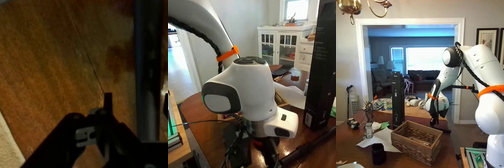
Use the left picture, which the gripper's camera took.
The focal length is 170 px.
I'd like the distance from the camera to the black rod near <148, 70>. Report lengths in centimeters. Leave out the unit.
15.0
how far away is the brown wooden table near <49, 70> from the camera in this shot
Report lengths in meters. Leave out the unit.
0.206
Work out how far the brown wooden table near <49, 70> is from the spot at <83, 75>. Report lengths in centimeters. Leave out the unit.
4.1
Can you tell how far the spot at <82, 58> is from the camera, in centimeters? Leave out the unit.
18.9
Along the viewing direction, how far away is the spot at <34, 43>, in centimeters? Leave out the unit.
19.8
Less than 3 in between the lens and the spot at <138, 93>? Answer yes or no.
No
